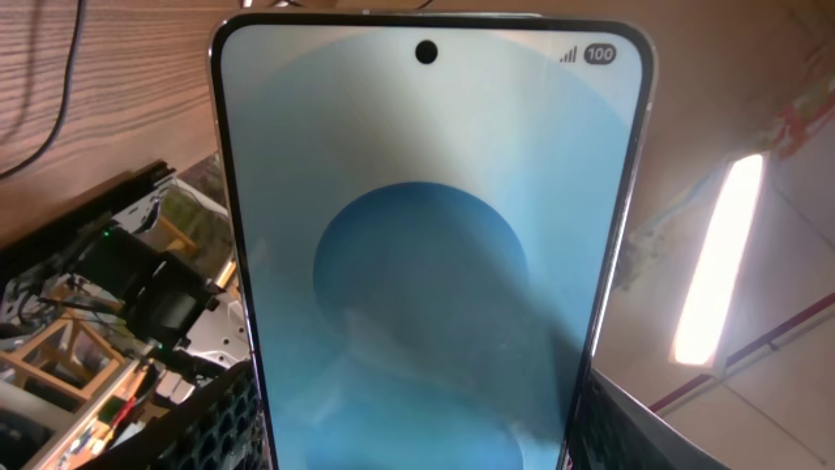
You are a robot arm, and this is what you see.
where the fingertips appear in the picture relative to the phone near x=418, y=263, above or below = below
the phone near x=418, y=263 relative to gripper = right 0.1 centimeters; up 3.4 centimeters; back 0.3 centimeters
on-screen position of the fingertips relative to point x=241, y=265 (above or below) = below
